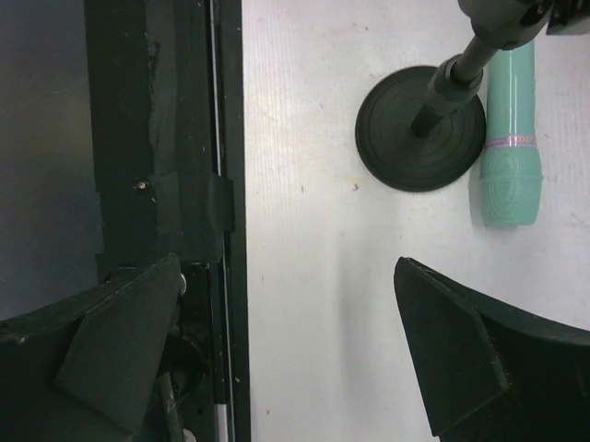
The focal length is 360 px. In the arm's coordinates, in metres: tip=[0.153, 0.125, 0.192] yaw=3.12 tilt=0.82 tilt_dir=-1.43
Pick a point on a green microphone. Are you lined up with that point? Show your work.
Green microphone: at (509, 157)
Spot straight below the gripper: (325, 226)
Offset right in the image ≈ 0.145 m
Offset up in the image ≈ 0.060 m
Image right, in the arm's axes = (cos(yaw), sin(yaw)) = (cos(3.12), sin(3.12)) = (-1.000, 0.022)
Image up, in the arm's axes = (-sin(yaw), cos(yaw)) = (-0.022, -1.000)
Move = offset right × image right + offset up × image up = 0.145 × (-1.000, 0.022) + 0.060 × (-0.022, -1.000) = (-0.146, -0.057) m
Target = tip + move = (0.153, 0.125) + (-0.146, -0.057) = (0.007, 0.068) m
Length of the move = √((-0.146)² + (-0.057)²) = 0.157 m
Lined up (within 0.02 m)? 0.157 ≥ 0.02, so no
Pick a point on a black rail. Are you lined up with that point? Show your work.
Black rail: at (157, 138)
Spot straight below the gripper: (325, 226)
Offset right in the image ≈ -0.172 m
Offset up in the image ≈ 0.087 m
Image right, in the arm's axes = (cos(yaw), sin(yaw)) = (cos(3.12), sin(3.12)) = (-1.000, 0.022)
Image up, in the arm's axes = (-sin(yaw), cos(yaw)) = (-0.022, -1.000)
Move = offset right × image right + offset up × image up = -0.172 × (-1.000, 0.022) + 0.087 × (-0.022, -1.000) = (0.170, -0.091) m
Target = tip + move = (0.153, 0.125) + (0.170, -0.091) = (0.323, 0.034) m
Length of the move = √(0.170² + (-0.091)²) = 0.193 m
Lined up (within 0.02 m)? 0.193 ≥ 0.02, so no
